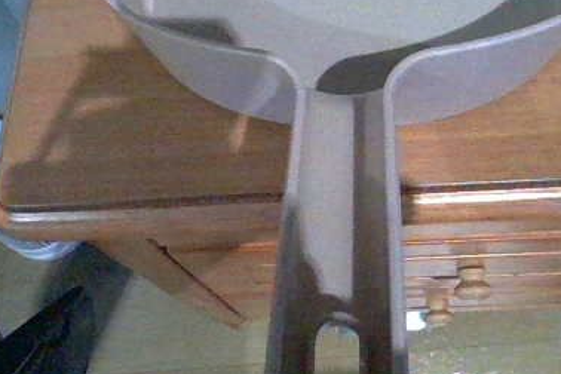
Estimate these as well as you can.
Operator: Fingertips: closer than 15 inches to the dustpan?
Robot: Yes
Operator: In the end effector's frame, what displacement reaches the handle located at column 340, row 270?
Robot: The fingertips will meet the handle located at column 340, row 270 after a gripper-frame move of 0.3 inches to the right, 1.1 inches down and 1.9 inches forward.
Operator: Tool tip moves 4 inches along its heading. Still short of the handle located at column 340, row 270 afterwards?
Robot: No
